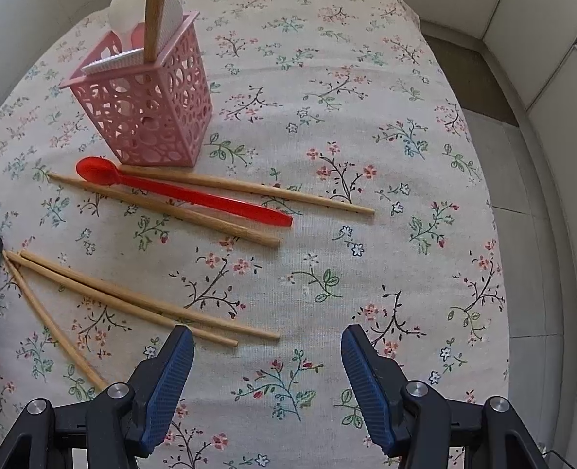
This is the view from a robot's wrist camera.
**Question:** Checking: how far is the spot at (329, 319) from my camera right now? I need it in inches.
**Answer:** 7.3 inches

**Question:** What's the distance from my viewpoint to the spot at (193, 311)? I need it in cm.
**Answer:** 18.4 centimeters

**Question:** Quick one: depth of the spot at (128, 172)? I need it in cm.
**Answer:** 21.7 centimeters

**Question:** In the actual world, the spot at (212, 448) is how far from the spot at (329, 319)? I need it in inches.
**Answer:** 4.6 inches

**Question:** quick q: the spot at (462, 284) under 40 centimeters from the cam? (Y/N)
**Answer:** Y

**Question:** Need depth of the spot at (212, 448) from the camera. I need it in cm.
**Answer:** 15.3 centimeters

